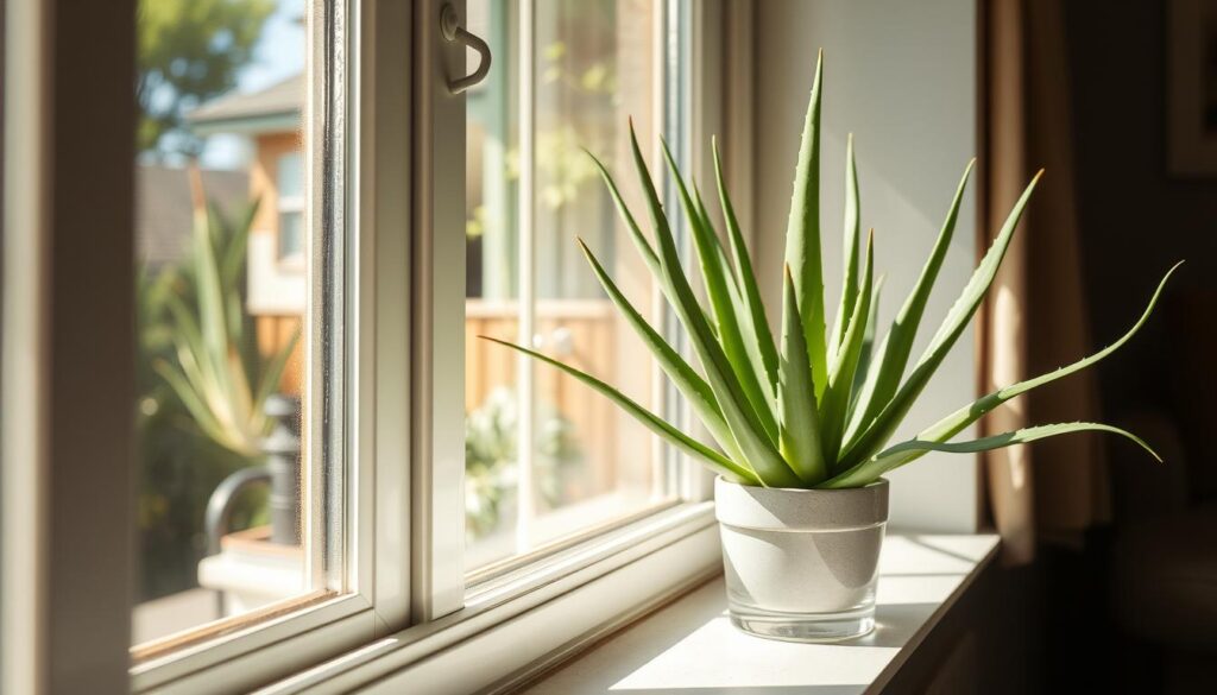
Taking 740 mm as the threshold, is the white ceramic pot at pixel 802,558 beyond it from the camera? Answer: Yes
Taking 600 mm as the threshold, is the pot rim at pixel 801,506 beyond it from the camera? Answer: Yes
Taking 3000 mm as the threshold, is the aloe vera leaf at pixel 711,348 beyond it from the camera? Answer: No
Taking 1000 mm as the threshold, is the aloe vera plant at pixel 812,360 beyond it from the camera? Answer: Yes
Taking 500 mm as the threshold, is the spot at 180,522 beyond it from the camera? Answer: Yes
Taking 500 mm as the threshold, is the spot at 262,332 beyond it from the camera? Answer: Yes
